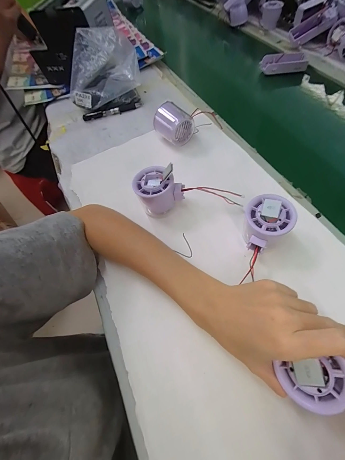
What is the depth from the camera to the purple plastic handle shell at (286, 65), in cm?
52.7
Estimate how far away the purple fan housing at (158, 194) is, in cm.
30.7
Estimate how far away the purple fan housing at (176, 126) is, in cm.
39.0
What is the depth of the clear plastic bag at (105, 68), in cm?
46.4
